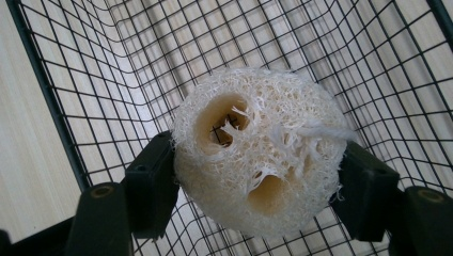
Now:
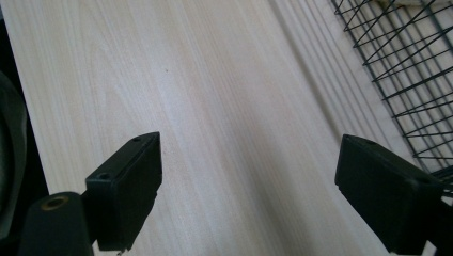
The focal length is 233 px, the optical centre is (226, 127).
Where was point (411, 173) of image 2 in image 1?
on the gripper
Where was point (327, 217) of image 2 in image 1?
out of view
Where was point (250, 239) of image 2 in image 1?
out of view
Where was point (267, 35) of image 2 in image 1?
hidden
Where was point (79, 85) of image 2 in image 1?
out of view
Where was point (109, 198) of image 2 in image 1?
on the gripper
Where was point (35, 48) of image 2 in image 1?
out of view
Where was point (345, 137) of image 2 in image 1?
on the gripper
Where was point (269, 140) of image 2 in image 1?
out of view
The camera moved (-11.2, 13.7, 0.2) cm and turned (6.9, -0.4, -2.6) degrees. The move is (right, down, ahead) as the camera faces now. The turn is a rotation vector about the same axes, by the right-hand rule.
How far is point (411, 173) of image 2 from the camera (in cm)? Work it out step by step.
In image 1: it moves with the camera, so can't triangulate
Estimated depth ≈ 6.5 cm
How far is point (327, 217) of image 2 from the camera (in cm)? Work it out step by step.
In image 1: out of view, so can't triangulate
Estimated depth ≈ 14.5 cm
